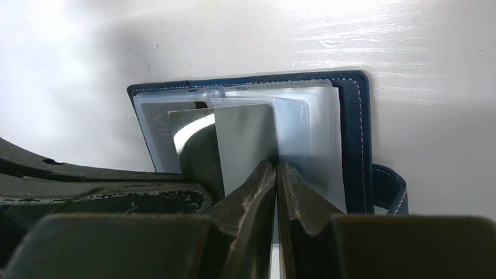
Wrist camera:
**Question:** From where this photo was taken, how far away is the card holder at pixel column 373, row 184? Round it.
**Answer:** Roughly 5 inches.

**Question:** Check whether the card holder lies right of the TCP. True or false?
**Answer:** True.

